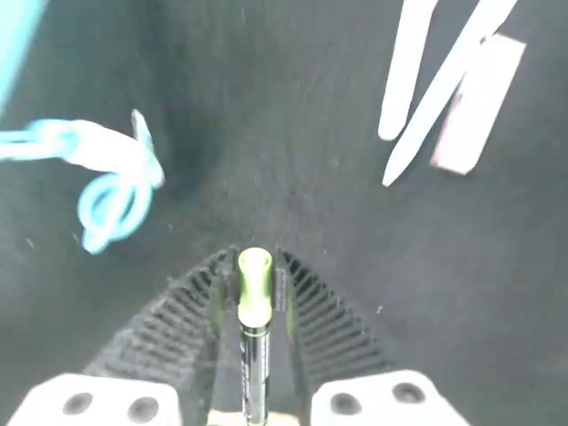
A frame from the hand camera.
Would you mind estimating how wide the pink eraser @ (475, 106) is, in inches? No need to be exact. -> approx. 1 inch
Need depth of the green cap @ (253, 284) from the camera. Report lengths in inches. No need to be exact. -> approx. 5 inches
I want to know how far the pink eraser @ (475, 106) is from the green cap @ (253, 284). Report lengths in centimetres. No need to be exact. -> approx. 15 centimetres
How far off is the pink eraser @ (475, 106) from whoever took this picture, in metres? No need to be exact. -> approx. 0.20 metres
